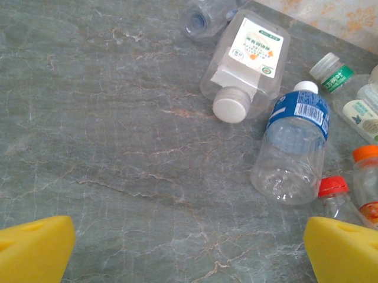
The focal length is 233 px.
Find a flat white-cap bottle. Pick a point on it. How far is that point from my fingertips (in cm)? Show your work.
Where the fingertips would meet: pixel (189, 227), depth: about 9.4 cm
Flat white-cap bottle: pixel (248, 65), depth: about 26.6 cm
Forward = object depth - fingertip depth = 26.6 - 9.4 = 17.2 cm
Right of the fingertips: about 7.0 cm
Down from the fingertips: about -12.3 cm
Straight-line distance = sqrt(forward^2 + right^2 + down^2) = sqrt(17.2^2 + 7.0^2 + (-12.3)^2) = 22.3 cm
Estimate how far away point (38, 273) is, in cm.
7.3
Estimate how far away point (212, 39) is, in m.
0.349
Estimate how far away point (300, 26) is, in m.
0.446
